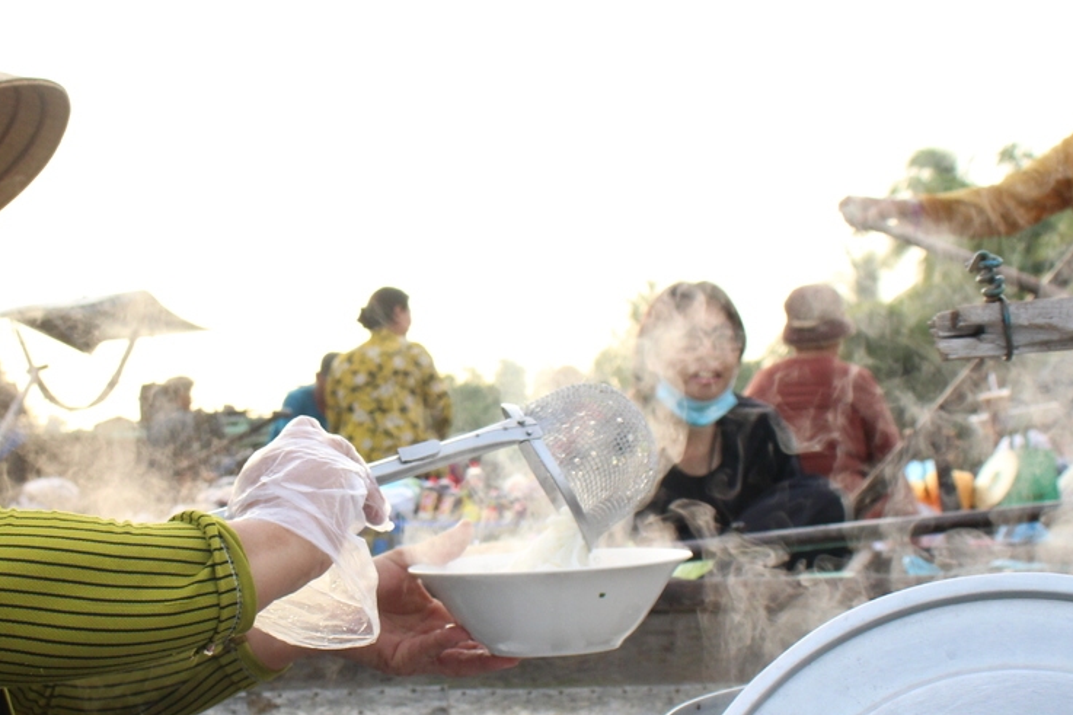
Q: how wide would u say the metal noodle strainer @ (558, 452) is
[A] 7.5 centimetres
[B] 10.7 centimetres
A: [B]
